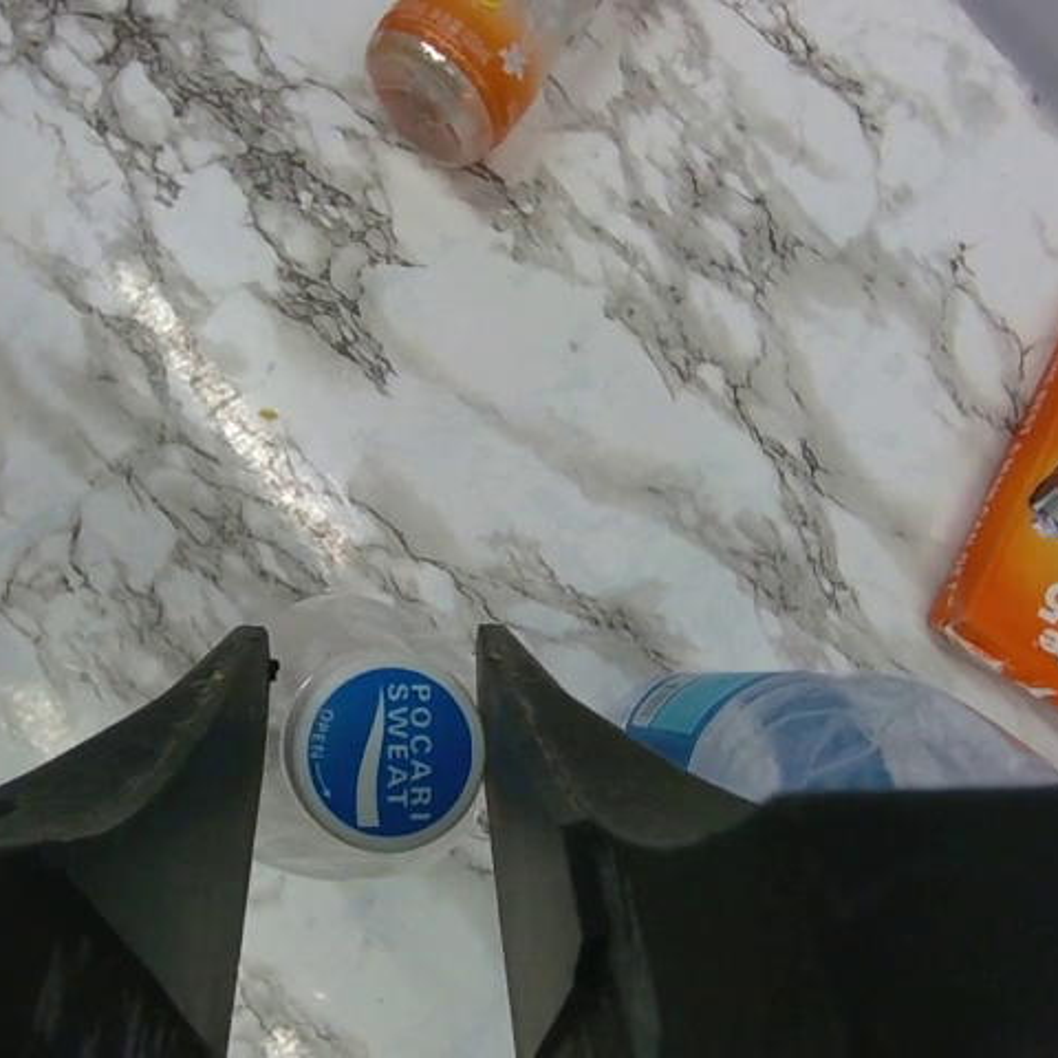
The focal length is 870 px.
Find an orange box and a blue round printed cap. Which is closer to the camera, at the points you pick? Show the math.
Orange box: pixel (1021, 600), depth ~ 33.3 cm
Blue round printed cap: pixel (384, 750), depth ~ 12.8 cm
Compare the depths: 12.8 < 33.3
Answer: blue round printed cap
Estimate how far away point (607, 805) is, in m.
0.073
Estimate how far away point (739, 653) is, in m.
0.346
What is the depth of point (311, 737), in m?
0.127
